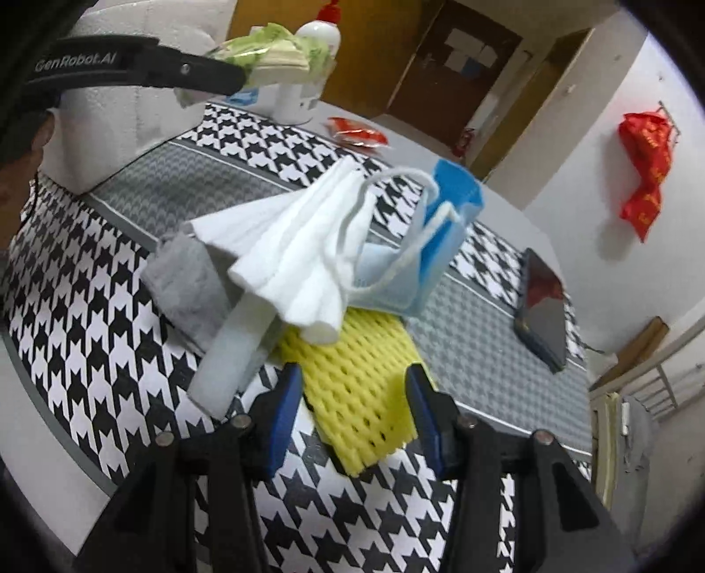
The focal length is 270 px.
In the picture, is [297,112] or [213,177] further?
[297,112]

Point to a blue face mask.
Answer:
(435, 246)

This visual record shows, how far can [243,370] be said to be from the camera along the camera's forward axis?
10.4cm

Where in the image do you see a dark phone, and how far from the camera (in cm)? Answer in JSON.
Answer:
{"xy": [542, 308], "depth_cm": 22.9}

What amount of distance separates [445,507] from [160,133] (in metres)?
0.38

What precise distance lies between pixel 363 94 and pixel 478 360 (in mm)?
2638

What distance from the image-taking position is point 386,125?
2.71 m

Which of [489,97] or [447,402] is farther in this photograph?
[489,97]

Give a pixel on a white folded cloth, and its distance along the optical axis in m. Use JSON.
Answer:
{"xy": [304, 260], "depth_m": 0.098}

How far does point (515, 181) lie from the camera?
1232mm

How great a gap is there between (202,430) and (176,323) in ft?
0.16

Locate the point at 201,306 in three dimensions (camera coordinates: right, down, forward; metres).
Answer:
(-0.063, 0.003, 0.100)

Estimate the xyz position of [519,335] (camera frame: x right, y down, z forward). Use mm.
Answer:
(148, 32, 207)

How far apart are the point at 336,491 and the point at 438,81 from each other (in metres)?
3.92

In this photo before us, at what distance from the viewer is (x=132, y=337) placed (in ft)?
0.34

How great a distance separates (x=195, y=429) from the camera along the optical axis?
9.6 cm

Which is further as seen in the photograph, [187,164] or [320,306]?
[187,164]

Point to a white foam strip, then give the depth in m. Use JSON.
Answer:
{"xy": [229, 357], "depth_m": 0.102}

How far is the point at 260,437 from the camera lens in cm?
7.1

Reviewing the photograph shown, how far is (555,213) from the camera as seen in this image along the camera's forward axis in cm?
95.1

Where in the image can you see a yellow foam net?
[361,388]

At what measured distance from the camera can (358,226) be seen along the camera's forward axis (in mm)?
129

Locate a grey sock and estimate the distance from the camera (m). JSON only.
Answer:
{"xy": [190, 282], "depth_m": 0.093}
